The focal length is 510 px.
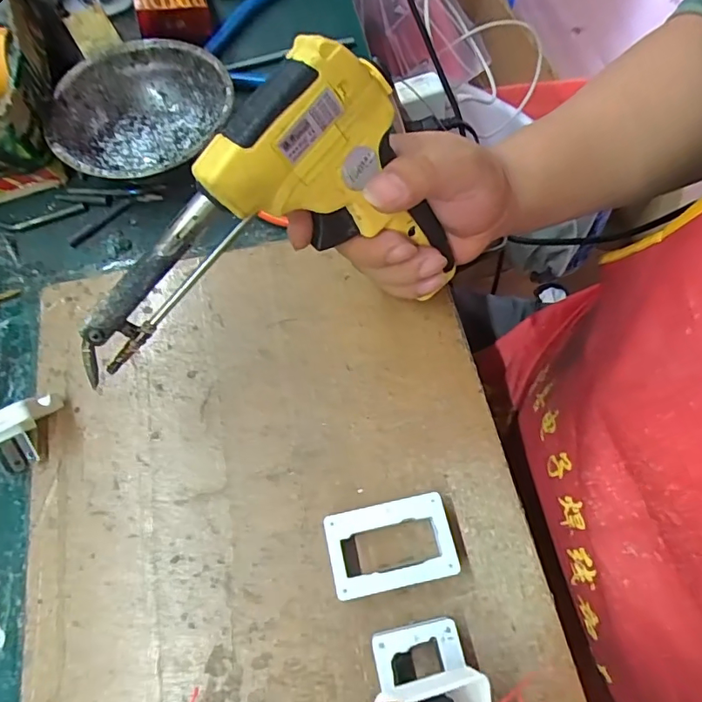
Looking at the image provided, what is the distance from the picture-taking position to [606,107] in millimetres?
317

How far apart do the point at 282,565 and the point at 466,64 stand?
23.99 inches

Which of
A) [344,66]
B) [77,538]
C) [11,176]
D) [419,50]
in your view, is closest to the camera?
[344,66]

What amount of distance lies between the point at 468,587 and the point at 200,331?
0.697 feet

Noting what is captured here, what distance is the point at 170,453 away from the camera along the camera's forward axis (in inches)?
11.33

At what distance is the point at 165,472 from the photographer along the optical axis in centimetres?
28.3

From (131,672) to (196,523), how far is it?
0.238 feet

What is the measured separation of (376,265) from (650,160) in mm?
197

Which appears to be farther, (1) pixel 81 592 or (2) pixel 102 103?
(2) pixel 102 103

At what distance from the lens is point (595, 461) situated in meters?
0.252

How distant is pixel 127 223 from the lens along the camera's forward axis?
0.356 metres

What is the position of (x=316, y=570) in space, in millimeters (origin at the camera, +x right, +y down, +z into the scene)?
(-18, 113, 260)

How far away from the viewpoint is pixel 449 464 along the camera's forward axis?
11.02 inches

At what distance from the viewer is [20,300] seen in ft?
1.096

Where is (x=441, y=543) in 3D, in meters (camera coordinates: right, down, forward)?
(0.044, 0.095, 0.250)

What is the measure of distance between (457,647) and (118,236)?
32.2 cm

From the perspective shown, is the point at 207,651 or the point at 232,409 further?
the point at 232,409

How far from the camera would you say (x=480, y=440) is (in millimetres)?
285

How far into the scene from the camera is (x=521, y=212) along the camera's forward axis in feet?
1.024

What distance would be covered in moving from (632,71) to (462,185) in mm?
178

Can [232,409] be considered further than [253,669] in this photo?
Yes

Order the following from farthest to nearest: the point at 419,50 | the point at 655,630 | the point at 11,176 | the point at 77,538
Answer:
the point at 419,50, the point at 11,176, the point at 77,538, the point at 655,630

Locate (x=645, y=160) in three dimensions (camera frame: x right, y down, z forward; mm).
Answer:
(187, -121, 322)
